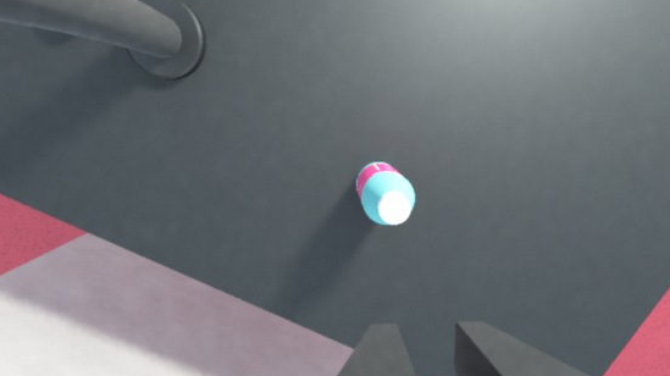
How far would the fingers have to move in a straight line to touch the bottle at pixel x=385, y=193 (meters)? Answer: About 0.303 meters.
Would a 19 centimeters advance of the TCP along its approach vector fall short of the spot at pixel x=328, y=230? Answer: Yes.
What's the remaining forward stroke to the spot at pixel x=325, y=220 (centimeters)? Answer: About 43.6 centimeters.
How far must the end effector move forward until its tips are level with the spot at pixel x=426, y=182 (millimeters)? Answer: About 438 millimeters.
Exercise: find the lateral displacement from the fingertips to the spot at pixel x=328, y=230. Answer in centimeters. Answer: 4.4 centimeters left.
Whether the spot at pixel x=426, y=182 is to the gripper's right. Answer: Yes.
